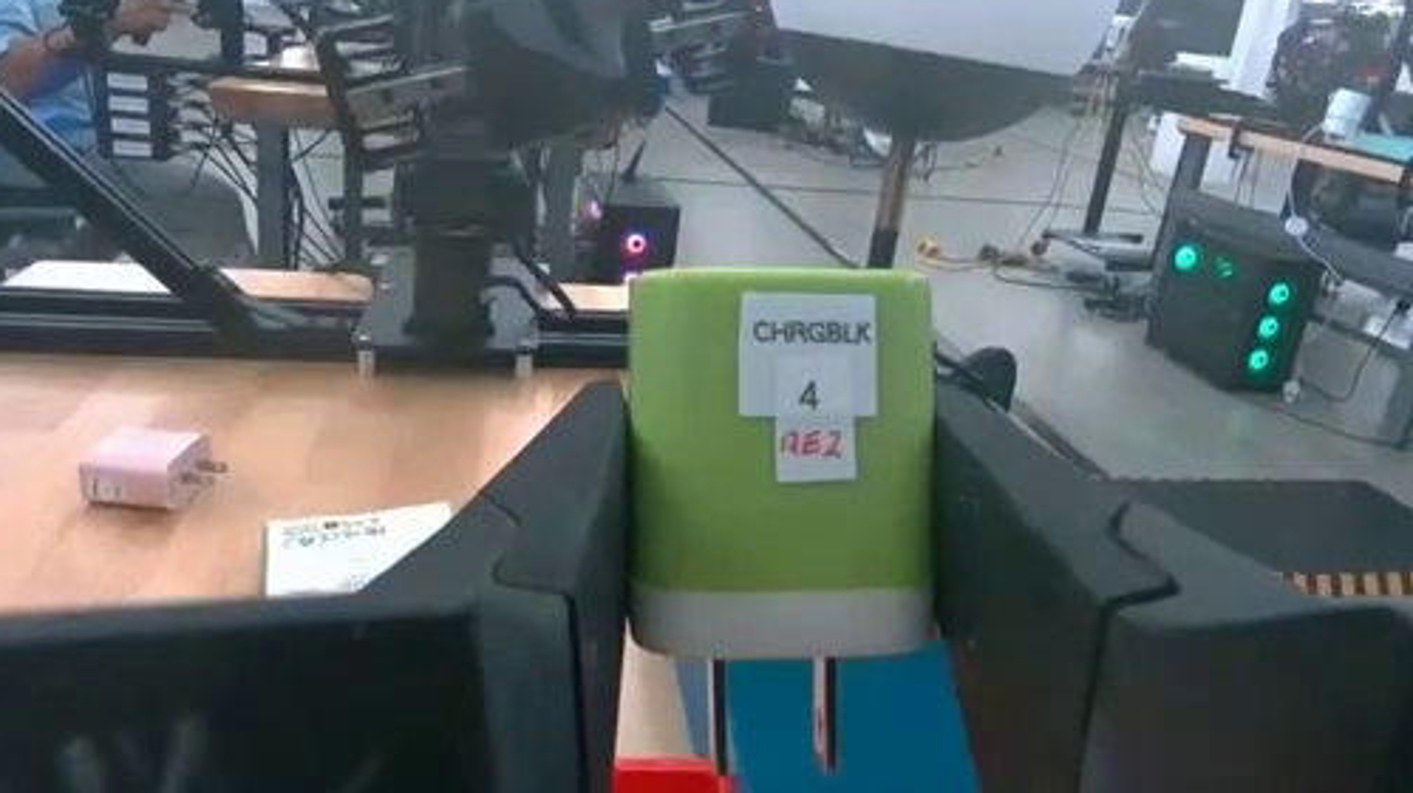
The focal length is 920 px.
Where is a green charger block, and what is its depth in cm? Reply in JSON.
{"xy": [782, 389], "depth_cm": 9.1}
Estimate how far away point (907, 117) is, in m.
0.516
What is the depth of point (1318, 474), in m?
2.734
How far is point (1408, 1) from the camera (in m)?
3.480
